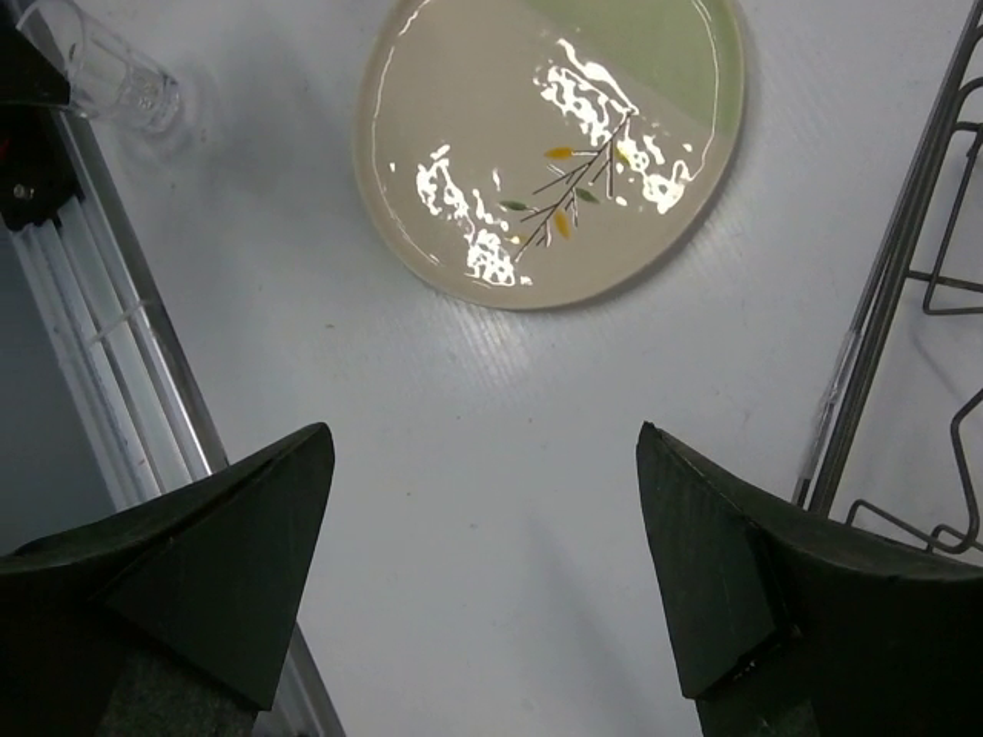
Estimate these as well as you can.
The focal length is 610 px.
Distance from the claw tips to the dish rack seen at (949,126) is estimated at 10.1 inches.
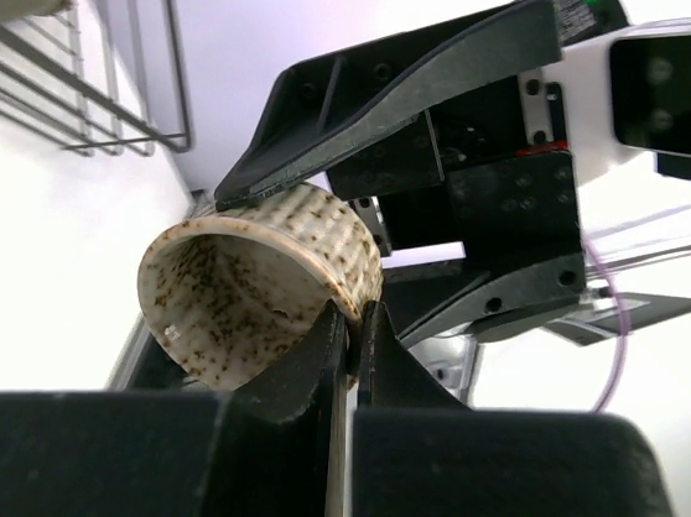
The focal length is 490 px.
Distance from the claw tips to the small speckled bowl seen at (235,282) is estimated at 2.0 inches.
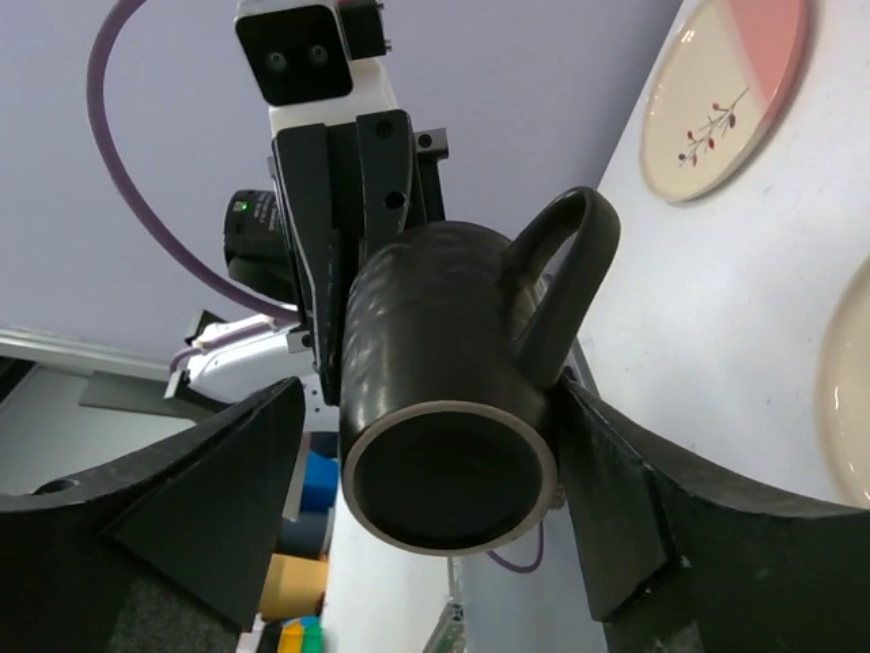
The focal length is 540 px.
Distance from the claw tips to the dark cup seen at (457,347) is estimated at 1.2 inches.
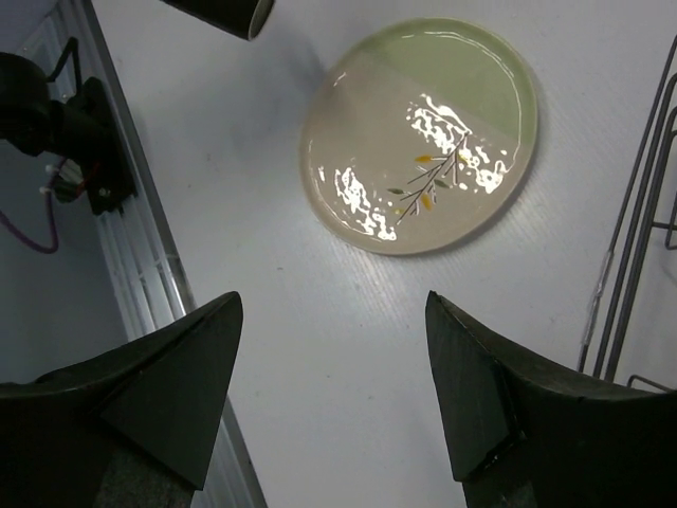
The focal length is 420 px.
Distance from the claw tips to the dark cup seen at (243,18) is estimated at 9.8 inches.
